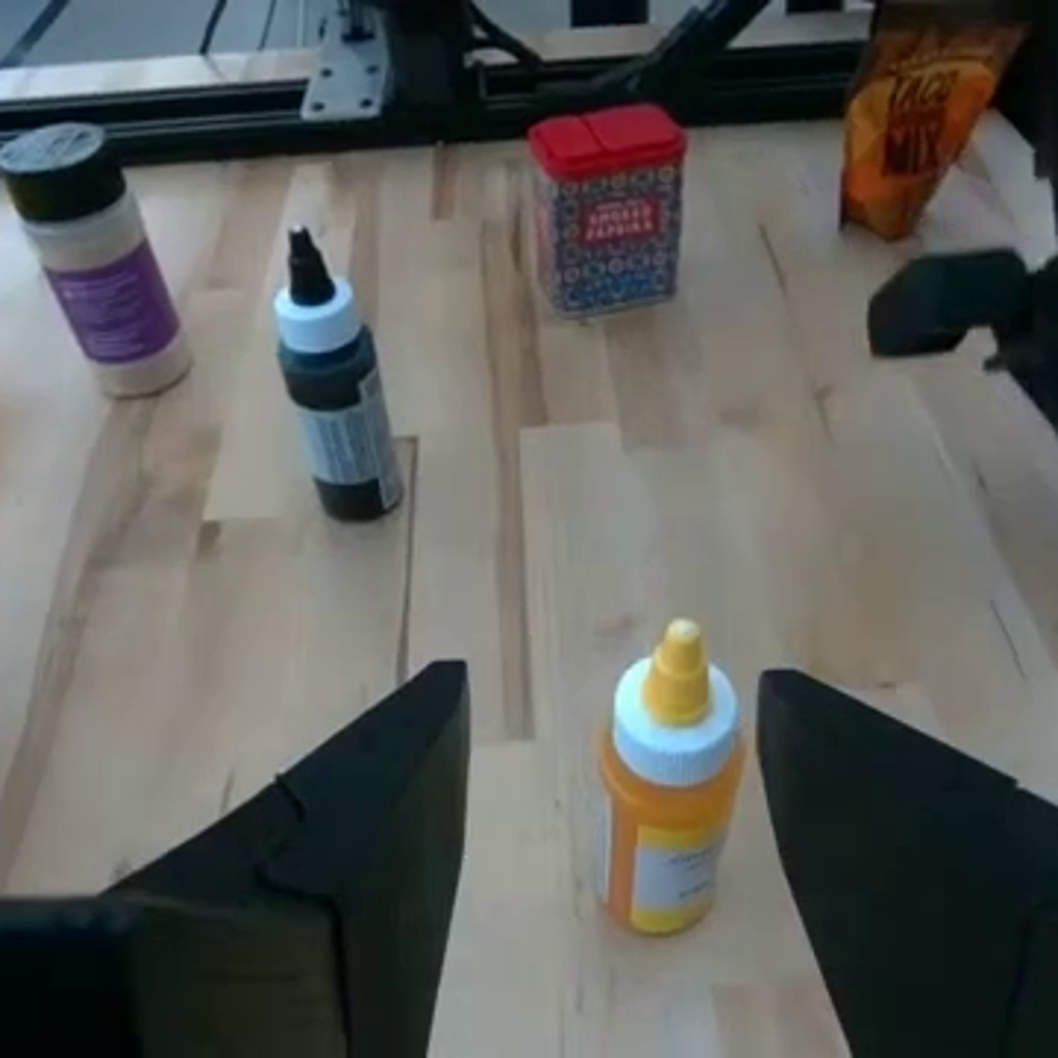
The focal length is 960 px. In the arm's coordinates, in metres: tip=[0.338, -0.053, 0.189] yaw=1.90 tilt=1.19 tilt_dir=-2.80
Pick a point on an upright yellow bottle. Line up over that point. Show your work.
Upright yellow bottle: at (665, 780)
Spot straight below the gripper: below the image
Gap right in the image: about 0.017 m
Gap up in the image: about 0.050 m
Image right, in the arm's axes = (cos(yaw), sin(yaw)) = (cos(1.90), sin(1.90)) = (-0.323, 0.946)
Image up, in the arm's axes = (-sin(yaw), cos(yaw)) = (-0.946, -0.323)
Move = gap right * image right + gap up * image up = 0.017 * (-0.323, 0.946) + 0.050 * (-0.946, -0.323) = (-0.053, 0.000) m
Target = tip + move = (0.338, -0.053) + (-0.053, 0.000) = (0.285, -0.053) m
Length of the move = sqrt((-0.053)^2 + 0.000^2) = 0.053 m
Lined up before the move (within 0.02 m)? 0.053 >= 0.02, so no
